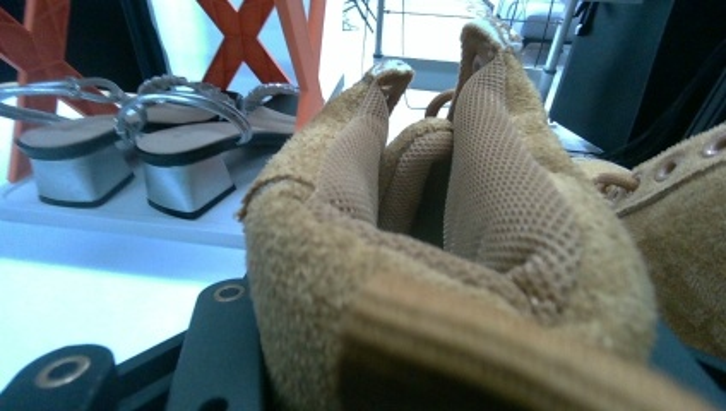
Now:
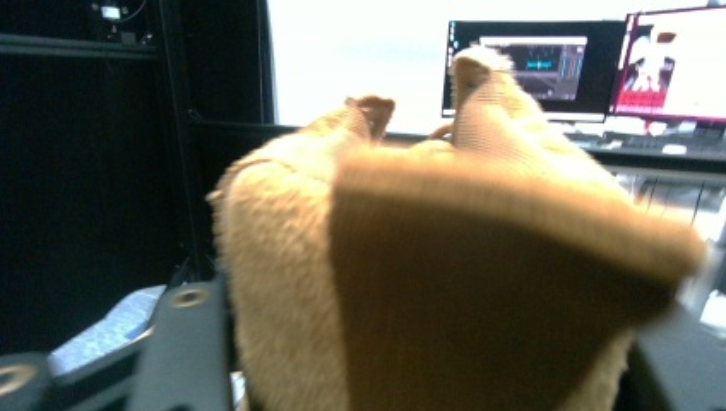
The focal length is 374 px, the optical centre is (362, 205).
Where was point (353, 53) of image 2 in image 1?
out of view
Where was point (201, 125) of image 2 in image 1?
out of view
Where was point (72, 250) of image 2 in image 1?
out of view
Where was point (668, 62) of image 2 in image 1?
out of view
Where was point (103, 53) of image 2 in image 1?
out of view
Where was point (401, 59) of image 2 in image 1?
out of view
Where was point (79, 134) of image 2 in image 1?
out of view
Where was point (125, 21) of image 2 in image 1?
out of view
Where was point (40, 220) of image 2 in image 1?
out of view
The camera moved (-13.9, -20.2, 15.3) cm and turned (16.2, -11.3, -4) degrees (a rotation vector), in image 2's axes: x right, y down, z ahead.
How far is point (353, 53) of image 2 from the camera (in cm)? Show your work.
Match in image 1: out of view, so can't triangulate
Estimated depth ≈ 142.3 cm
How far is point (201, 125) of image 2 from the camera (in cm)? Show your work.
Match in image 1: out of view, so can't triangulate
Estimated depth ≈ 125.7 cm
